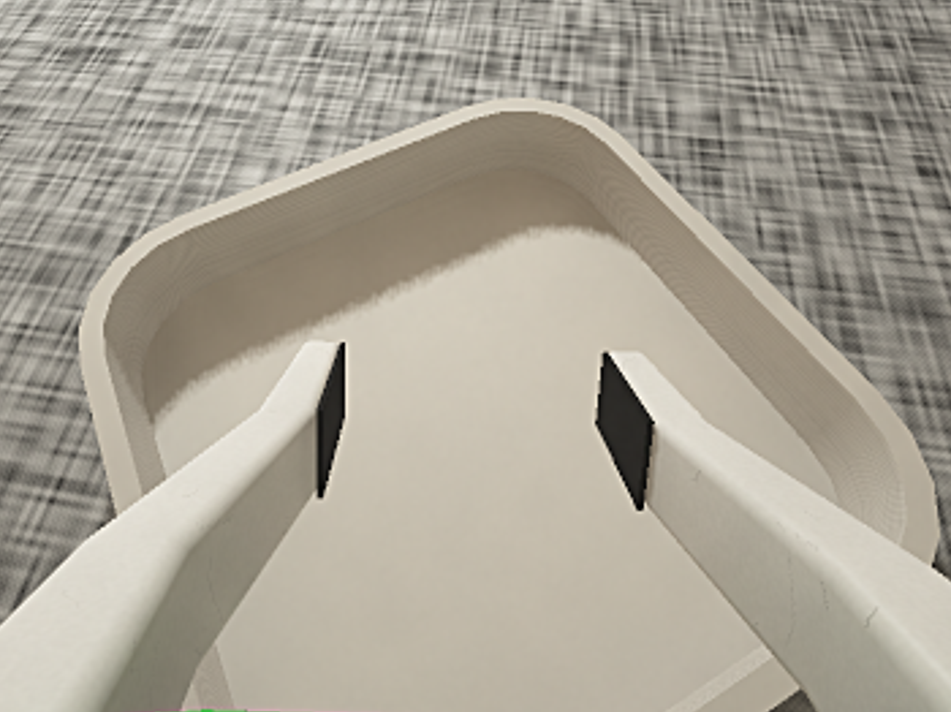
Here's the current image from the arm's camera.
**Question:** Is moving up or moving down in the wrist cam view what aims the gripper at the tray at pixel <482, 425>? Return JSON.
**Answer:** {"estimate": "down"}

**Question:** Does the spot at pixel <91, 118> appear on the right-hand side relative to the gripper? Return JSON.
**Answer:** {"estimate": false}

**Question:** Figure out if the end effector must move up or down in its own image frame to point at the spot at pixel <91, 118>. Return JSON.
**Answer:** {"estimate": "up"}

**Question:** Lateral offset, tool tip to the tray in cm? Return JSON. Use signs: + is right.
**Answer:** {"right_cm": 0.8}

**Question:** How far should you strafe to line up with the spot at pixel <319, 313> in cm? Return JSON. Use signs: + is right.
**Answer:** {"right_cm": -4.9}

